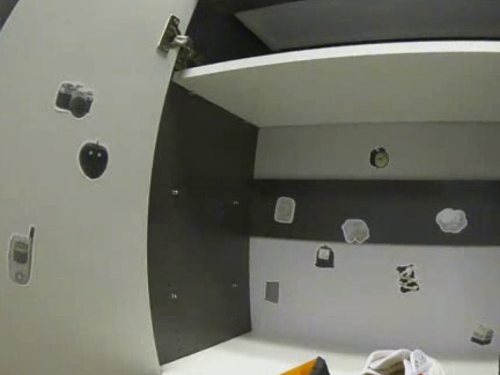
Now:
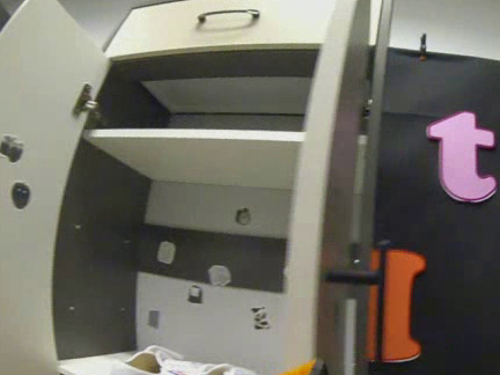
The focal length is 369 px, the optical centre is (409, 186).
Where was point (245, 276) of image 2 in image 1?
[387, 229]
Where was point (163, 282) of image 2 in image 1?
[283, 247]
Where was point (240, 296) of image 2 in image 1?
[381, 254]
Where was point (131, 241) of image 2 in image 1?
[240, 201]
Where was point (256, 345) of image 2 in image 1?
[403, 312]
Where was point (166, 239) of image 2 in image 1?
[283, 194]
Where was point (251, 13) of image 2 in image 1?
out of view
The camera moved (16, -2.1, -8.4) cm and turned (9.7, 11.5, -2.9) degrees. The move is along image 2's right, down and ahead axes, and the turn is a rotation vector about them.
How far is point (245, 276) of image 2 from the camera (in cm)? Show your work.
Same point in image 1: (387, 229)
Lens distortion: too large to triangulate
Depth ≈ 64.8 cm
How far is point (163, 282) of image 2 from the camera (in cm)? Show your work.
Same point in image 1: (283, 247)
Lens distortion: too large to triangulate
Depth ≈ 61.7 cm
